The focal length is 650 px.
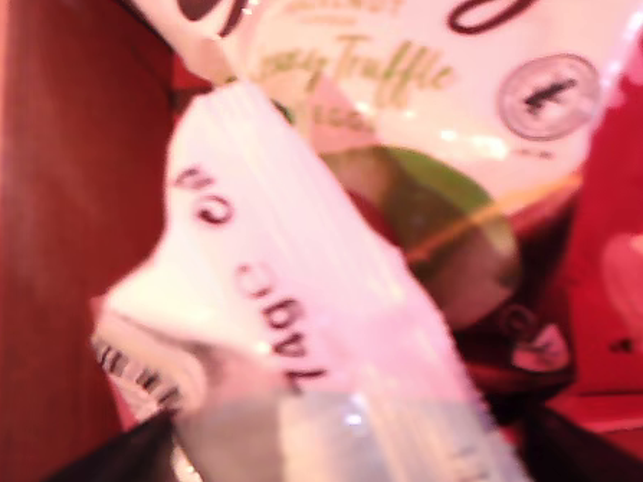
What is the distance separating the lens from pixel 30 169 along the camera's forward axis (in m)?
0.149

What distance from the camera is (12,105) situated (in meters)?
0.149

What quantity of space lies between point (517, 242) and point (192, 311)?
52 millimetres

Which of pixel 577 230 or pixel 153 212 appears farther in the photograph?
pixel 153 212

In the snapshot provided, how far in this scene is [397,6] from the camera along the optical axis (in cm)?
10.9

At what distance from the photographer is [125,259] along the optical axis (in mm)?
170

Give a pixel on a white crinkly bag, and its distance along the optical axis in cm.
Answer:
(288,292), 8.7 cm

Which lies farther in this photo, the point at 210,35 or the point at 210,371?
the point at 210,35

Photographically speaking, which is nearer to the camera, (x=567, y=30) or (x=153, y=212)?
(x=567, y=30)

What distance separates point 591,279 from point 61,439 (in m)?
0.118

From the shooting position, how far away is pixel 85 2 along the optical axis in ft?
0.560

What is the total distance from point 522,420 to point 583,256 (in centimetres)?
3.4

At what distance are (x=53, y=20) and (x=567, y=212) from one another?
0.128m

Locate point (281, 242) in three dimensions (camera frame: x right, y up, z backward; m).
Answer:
(-0.005, 0.000, -0.088)

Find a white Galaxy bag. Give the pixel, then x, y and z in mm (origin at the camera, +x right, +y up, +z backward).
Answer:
(430, 17), at (17, 35, -107)

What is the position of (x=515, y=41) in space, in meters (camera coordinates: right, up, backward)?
(0.029, 0.030, -0.100)

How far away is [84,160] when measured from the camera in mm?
162

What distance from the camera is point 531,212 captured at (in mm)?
101

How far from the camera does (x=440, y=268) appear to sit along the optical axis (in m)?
0.110
